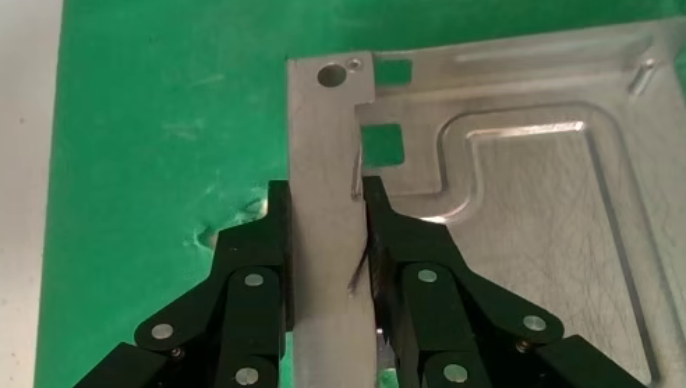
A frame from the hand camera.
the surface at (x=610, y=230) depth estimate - 181 mm.
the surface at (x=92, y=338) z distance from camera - 225 mm.
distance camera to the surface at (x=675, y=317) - 170 mm.
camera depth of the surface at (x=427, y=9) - 219 mm.
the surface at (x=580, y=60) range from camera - 191 mm.
